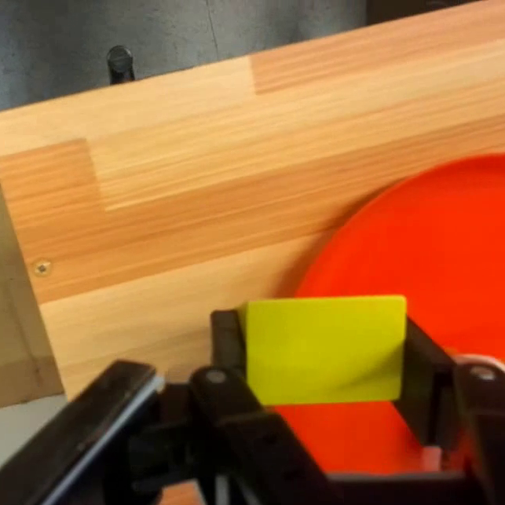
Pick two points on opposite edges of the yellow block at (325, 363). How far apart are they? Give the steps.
Physical size ~ 2.8 cm
Endpoints: (323, 298), (327, 404)
Size in pixels = sqrt((327 - 323)**2 + (404 - 298)**2) = 106 px
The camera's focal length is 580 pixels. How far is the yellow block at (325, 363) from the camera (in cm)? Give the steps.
Distance = focal length * physical size / size in pixels = 580 * 2.8 / 106 = 15.3 cm
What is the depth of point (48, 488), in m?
0.089
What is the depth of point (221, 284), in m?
0.253
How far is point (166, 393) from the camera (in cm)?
12.6
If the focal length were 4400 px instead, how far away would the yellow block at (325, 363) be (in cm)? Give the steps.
Distance = focal length * physical size / size in pixels = 4400 * 2.8 / 106 = 116.2 cm
